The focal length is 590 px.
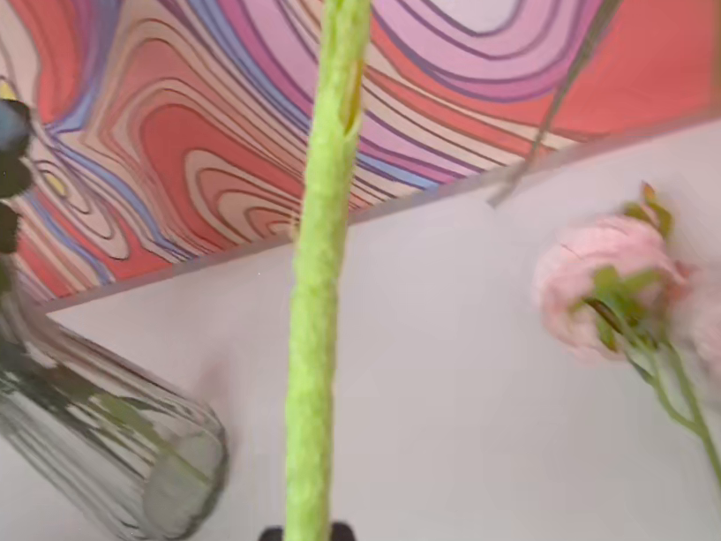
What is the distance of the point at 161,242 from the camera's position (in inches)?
26.28

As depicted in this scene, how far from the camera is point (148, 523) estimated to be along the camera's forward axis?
400mm

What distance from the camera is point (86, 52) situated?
50.7 centimetres

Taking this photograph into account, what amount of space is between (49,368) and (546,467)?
28.6 centimetres

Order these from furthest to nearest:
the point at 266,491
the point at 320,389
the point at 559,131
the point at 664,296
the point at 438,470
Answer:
the point at 559,131 → the point at 266,491 → the point at 438,470 → the point at 664,296 → the point at 320,389

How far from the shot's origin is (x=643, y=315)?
33.4 cm

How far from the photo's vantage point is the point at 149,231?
65.9cm

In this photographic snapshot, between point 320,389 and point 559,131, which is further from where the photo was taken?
point 559,131

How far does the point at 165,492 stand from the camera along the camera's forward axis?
39.3 centimetres

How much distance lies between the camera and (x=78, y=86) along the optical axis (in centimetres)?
53.3

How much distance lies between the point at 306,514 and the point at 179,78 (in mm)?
498

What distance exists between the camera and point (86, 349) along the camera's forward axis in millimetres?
366

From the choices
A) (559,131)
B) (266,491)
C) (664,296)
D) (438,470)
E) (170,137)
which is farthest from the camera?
(170,137)

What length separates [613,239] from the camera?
0.335m

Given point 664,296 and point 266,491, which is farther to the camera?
point 266,491

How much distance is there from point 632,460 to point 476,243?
0.186 m

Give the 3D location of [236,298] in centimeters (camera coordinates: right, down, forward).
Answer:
(-12.2, 2.4, 56.3)

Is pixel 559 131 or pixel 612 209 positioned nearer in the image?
pixel 612 209

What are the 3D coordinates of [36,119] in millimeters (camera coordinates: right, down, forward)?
(-333, -144, 570)

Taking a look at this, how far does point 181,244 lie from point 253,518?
13.59 inches

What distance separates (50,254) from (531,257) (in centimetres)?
58.6

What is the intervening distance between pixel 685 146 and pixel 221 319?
0.398 metres

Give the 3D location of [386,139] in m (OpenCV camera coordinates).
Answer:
(0.020, -0.111, 0.524)
